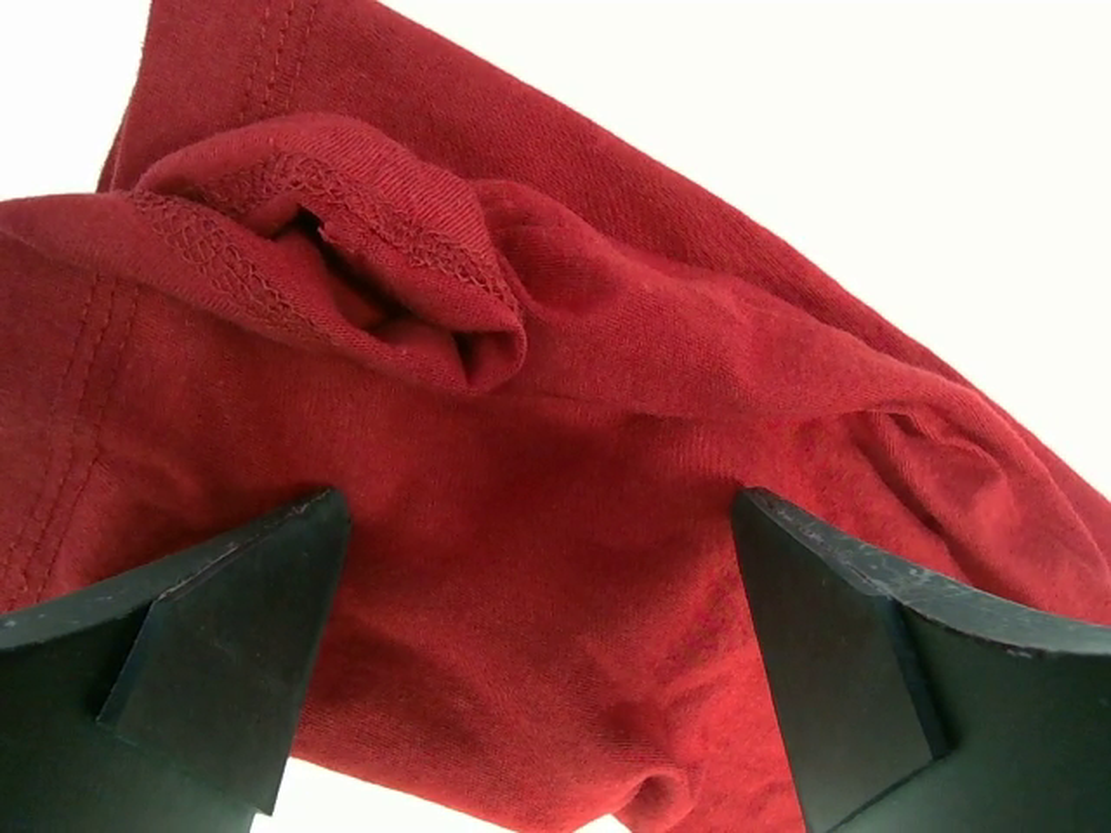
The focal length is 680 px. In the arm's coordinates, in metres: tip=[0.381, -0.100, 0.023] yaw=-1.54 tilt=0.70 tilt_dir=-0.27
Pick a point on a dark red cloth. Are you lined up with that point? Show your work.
Dark red cloth: at (360, 268)
Where the gripper would land if lowered straight down: (533, 500)
Gap right in the image ≈ -0.032 m
Gap up in the image ≈ 0.050 m
Image right, in the arm's axes = (cos(yaw), sin(yaw)) = (cos(-1.54), sin(-1.54)) = (0.031, -1.000)
Image up, in the arm's axes = (-sin(yaw), cos(yaw)) = (1.000, 0.031)
Move = gap right × image right + gap up × image up = -0.032 × (0.031, -1.000) + 0.050 × (1.000, 0.031) = (0.049, 0.034) m
New position = tip + move = (0.381, -0.100) + (0.049, 0.034) = (0.430, -0.066) m
Length of the move = √(0.049² + 0.034²) = 0.060 m
Lined up (within 0.02 m)? 0.060 ≥ 0.02, so no
